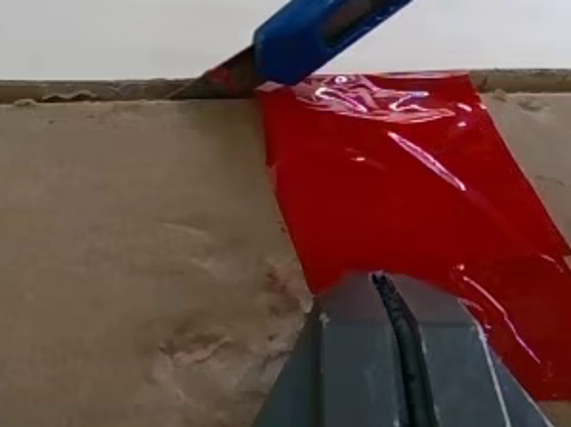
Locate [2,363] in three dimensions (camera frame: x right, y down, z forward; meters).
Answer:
(-0.037, 0.020, 0.098)

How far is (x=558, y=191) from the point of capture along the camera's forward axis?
0.14 metres

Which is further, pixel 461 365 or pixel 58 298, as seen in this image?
pixel 58 298

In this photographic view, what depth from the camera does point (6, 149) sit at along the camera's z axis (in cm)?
12.5

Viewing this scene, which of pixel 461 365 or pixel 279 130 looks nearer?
pixel 461 365

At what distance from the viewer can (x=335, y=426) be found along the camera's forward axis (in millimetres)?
63

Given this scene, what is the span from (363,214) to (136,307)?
0.04 m

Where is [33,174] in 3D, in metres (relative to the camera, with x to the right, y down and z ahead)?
(-0.040, -0.006, 0.122)

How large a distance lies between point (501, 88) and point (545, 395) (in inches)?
3.01

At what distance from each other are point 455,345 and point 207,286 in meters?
0.05

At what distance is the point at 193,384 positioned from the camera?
98mm

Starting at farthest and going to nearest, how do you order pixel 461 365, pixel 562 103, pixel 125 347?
pixel 562 103
pixel 125 347
pixel 461 365

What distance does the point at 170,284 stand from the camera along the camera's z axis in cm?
11.0

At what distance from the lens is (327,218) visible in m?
0.12

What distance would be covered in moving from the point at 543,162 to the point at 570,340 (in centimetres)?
4.2

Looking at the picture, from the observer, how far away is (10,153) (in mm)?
125

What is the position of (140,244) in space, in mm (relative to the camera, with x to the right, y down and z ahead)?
(-22, 5, 114)

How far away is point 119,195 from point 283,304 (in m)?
0.03

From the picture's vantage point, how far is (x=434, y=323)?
7.8 cm

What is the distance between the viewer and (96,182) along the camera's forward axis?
0.12 metres

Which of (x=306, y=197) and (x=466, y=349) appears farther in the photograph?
(x=306, y=197)

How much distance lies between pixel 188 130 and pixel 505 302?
2.37 inches

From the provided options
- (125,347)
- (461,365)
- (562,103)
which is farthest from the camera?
(562,103)
